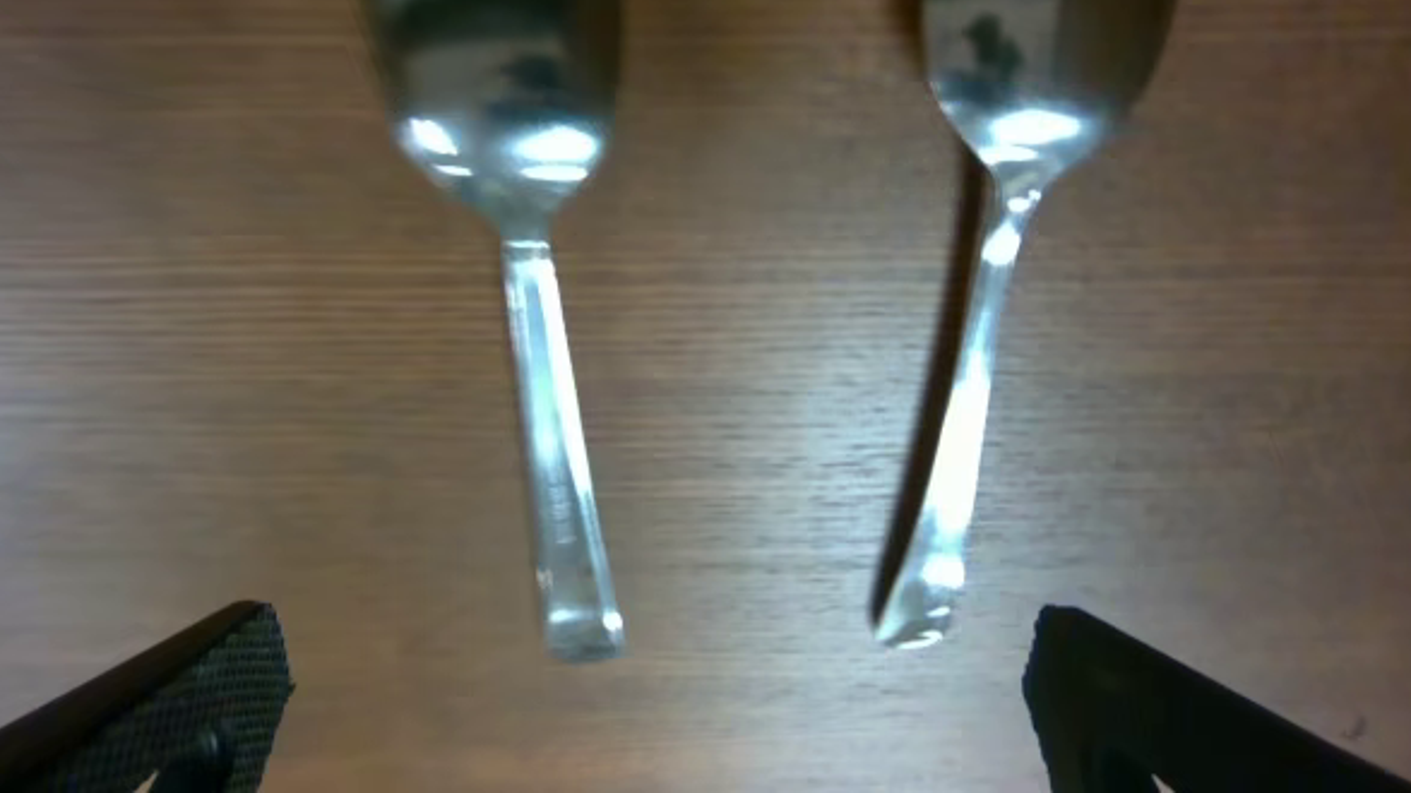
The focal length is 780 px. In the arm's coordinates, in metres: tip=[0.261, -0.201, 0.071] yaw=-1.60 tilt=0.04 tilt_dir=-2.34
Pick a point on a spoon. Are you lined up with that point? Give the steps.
Spoon: at (1046, 1)
Spot straight below the gripper: (637, 354)
Gap right in the picture ≈ 0.070 m
Gap up in the picture ≈ 0.070 m
Picture right, in the arm's axes = (cos(yaw), sin(yaw)) = (cos(-1.60), sin(-1.60)) = (-0.029, -1.000)
Picture up, in the arm's axes = (-sin(yaw), cos(yaw)) = (1.000, -0.029)
Move = gap right × picture right + gap up × picture up = 0.070 × (-0.029, -1.000) + 0.070 × (1.000, -0.029) = (0.068, -0.072) m
Goal = tip + move = (0.261, -0.201) + (0.068, -0.072) = (0.329, -0.273) m
Distance to move = √(0.068² + (-0.072)²) = 0.099 m
Lined up (within 0.02 m)? 0.099 ≥ 0.02, so no
